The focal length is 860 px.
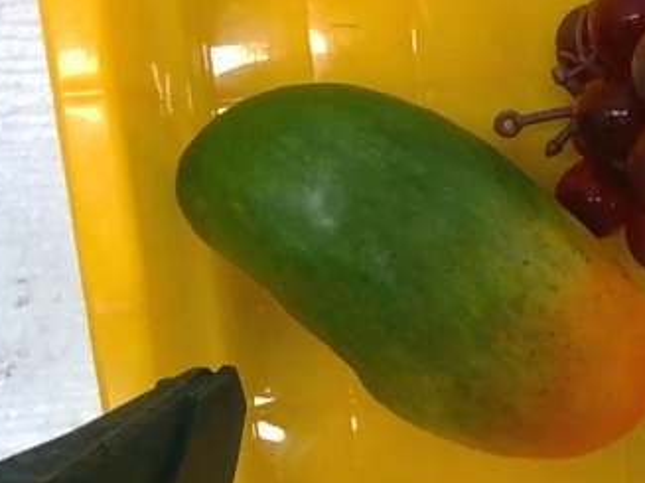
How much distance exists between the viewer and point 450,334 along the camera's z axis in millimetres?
178

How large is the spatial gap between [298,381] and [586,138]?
0.10 meters

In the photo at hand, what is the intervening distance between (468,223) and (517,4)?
77 millimetres

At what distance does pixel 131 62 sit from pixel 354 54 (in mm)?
65

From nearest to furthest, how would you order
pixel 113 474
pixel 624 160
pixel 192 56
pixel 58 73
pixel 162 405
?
1. pixel 113 474
2. pixel 162 405
3. pixel 58 73
4. pixel 624 160
5. pixel 192 56

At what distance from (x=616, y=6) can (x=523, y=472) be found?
130mm

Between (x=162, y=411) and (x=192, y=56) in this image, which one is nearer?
(x=162, y=411)

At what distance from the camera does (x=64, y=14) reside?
0.545ft

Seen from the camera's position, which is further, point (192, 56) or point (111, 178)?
point (192, 56)

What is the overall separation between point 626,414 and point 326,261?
79 millimetres

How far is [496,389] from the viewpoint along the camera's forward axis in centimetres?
18.2

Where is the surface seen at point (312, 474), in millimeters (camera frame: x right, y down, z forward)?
(-2, 64, 237)

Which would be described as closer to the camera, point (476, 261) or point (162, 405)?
point (162, 405)

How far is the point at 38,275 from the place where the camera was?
0.23 m

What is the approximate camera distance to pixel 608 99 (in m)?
0.19

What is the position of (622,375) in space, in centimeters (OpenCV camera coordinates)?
(6.8, 3.0, 18.5)

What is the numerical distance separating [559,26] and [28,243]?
0.14 meters

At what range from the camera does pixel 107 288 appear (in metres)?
0.17

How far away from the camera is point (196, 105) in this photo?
0.22m

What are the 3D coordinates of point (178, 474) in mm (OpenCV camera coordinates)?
(-20, 33, 125)

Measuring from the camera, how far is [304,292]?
0.19 metres

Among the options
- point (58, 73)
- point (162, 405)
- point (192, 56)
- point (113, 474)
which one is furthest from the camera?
point (192, 56)

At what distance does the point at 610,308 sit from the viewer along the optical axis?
0.18m
